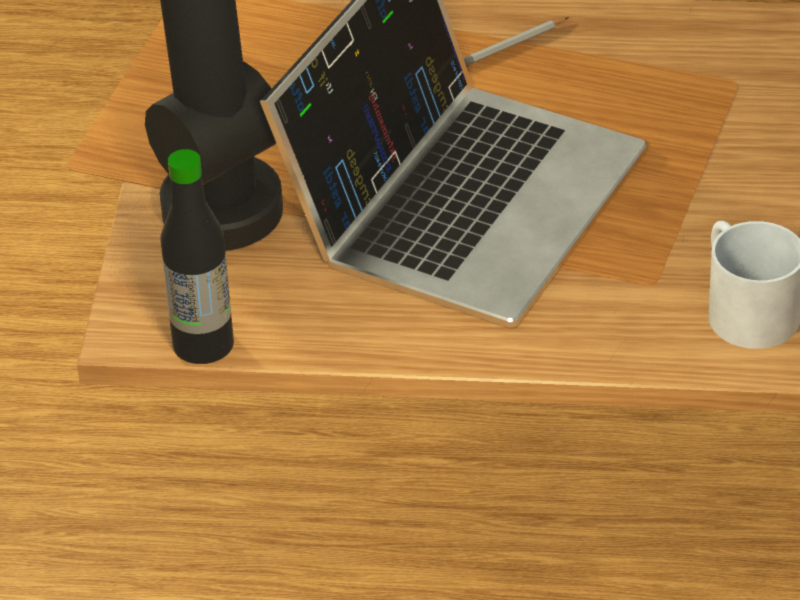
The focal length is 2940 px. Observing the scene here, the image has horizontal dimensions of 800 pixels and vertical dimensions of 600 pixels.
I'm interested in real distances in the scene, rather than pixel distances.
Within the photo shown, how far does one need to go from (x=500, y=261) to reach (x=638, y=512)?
36.17 inches

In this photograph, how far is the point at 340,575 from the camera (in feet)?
12.114

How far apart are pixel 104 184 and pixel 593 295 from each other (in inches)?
60.12

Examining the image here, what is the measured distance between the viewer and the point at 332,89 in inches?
114.80

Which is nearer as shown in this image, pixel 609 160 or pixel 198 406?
pixel 609 160

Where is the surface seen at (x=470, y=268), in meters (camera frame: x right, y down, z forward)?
(0.070, -0.031, 2.910)

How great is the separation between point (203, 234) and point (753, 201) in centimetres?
60.0

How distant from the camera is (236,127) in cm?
288.5

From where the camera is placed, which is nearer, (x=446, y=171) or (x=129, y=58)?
(x=446, y=171)

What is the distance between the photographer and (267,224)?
2.961m

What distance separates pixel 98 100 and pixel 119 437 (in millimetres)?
728

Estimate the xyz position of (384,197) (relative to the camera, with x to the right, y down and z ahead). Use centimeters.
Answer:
(-1.6, -10.5, 299.6)

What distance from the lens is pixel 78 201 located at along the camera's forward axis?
4253 millimetres

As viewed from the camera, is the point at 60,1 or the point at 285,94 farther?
the point at 60,1

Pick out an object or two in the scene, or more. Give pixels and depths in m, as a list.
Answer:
- pencil (512,41): 3.190 m
- laptop (436,164): 3.032 m

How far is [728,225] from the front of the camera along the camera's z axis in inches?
112.22

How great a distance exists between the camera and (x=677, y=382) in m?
2.799

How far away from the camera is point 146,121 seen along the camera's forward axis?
292.1 cm
